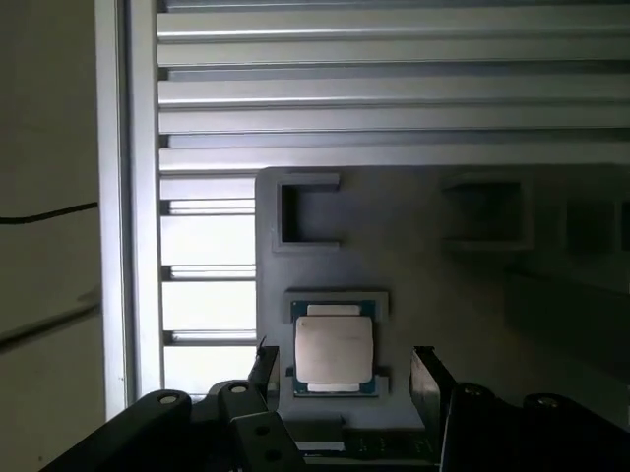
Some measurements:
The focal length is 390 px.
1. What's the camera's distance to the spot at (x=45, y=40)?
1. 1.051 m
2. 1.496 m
1. 1.051 m
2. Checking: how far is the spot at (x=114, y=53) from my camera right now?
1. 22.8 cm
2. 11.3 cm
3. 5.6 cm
1. 22.8 cm
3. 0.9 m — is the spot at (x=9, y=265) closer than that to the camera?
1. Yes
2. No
2. No
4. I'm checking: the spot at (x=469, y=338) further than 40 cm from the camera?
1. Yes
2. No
2. No
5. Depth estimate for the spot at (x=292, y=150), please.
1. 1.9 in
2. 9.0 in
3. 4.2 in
2. 9.0 in
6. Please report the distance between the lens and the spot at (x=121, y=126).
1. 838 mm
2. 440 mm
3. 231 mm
3. 231 mm
